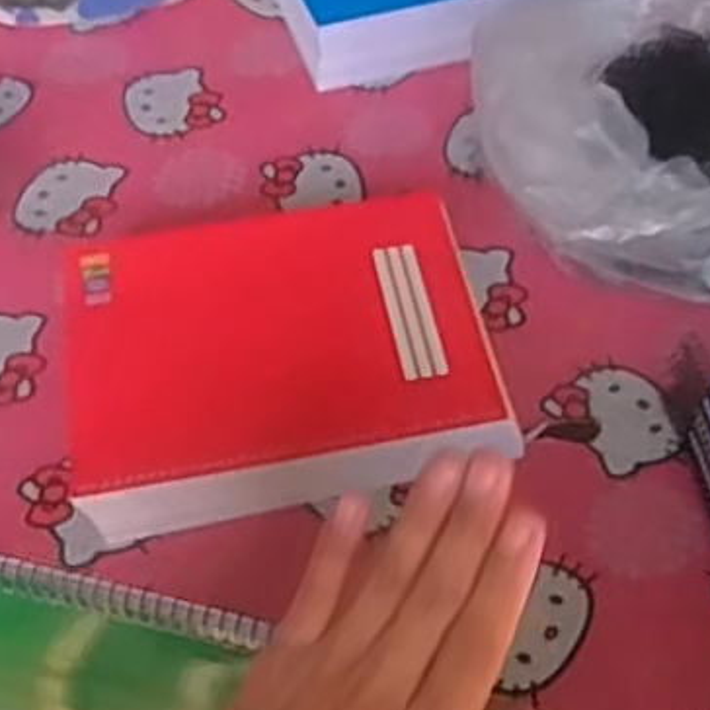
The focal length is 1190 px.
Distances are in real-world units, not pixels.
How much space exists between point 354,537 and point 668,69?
22.05 inches

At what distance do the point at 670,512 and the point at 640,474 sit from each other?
0.03 metres

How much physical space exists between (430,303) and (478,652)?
399 mm

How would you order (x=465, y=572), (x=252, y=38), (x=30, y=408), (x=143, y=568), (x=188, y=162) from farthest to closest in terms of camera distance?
(x=252, y=38), (x=188, y=162), (x=30, y=408), (x=143, y=568), (x=465, y=572)

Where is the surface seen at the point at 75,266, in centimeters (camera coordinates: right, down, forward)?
(-18.3, -5.8, 79.9)

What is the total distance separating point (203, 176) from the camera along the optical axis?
91.6 centimetres

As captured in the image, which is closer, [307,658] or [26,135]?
[307,658]

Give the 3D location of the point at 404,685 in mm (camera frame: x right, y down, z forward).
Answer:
(16, 108, 388)

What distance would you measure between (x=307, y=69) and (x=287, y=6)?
0.293 feet

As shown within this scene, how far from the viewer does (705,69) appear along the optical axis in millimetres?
827

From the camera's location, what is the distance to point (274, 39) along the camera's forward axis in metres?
1.03

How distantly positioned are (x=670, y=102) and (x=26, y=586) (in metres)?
0.57

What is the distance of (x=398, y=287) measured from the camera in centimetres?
77.1

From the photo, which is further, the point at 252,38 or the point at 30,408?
the point at 252,38

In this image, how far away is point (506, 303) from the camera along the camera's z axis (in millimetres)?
811

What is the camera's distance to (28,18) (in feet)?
3.41

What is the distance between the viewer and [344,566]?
1.335 feet

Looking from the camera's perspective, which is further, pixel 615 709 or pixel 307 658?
pixel 615 709

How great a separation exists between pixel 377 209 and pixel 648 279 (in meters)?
0.19

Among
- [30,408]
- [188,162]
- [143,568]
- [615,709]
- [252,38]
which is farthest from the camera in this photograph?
[252,38]

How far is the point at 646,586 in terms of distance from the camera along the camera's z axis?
0.67 m

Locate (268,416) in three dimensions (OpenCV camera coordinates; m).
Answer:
(-0.052, 0.037, 0.720)

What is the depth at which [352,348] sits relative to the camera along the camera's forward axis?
0.74 metres
